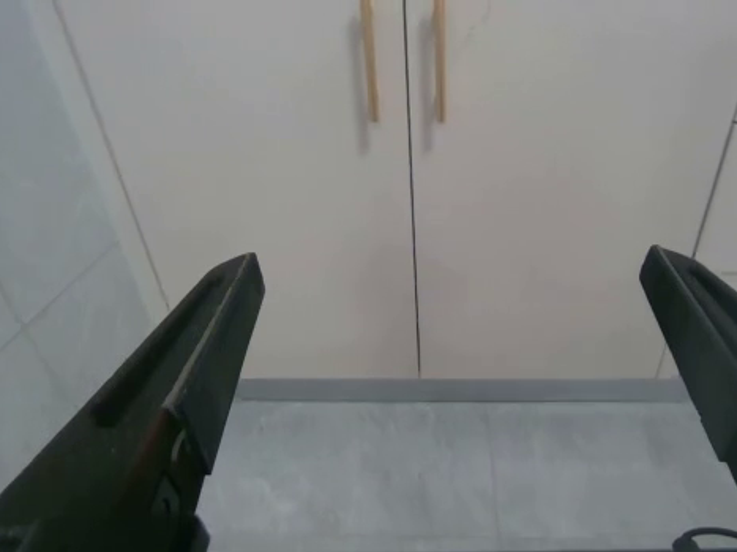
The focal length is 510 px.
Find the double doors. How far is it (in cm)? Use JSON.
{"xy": [576, 188], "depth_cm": 70.3}
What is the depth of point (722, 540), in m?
0.782
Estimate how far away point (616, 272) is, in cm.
78.1
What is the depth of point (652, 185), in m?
0.697
